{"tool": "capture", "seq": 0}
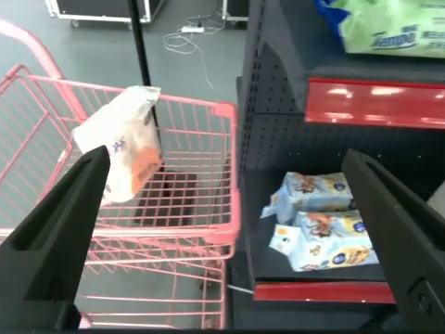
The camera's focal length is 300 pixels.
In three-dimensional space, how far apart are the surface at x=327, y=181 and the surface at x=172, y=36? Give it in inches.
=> 82.1 in.
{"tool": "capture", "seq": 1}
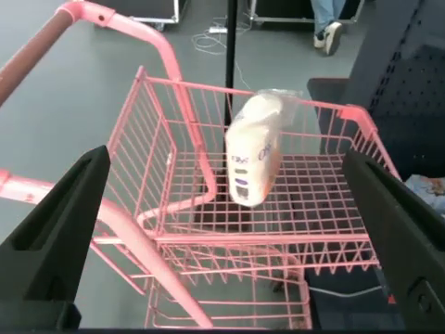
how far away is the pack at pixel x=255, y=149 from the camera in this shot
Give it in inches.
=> 20.4 in.
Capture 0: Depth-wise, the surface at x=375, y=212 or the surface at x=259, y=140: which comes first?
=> The surface at x=375, y=212.
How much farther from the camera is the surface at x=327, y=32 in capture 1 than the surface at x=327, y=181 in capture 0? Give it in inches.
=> 58.5 in.
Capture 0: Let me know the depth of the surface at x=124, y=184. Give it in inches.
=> 22.9 in.
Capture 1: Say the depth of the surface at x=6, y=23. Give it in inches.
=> 90.1 in.
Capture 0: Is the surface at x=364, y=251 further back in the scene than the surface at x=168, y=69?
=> No.
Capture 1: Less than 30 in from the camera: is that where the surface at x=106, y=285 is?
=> No.
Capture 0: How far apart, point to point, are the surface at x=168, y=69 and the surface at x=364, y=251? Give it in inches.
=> 70.3 in.
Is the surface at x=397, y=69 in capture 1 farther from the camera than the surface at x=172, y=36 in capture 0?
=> No.
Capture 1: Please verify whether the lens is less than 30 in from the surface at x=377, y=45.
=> Yes.
